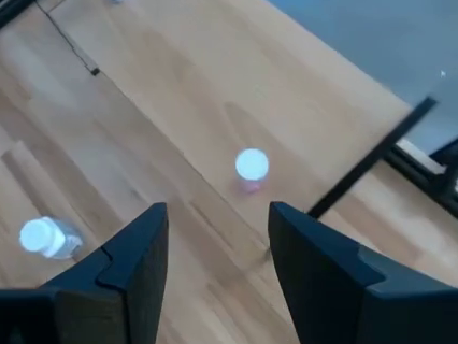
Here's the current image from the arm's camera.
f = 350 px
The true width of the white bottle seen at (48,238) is 46 mm.
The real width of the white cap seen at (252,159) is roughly 26 mm.
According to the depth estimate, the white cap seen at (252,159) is 287 mm from the camera.
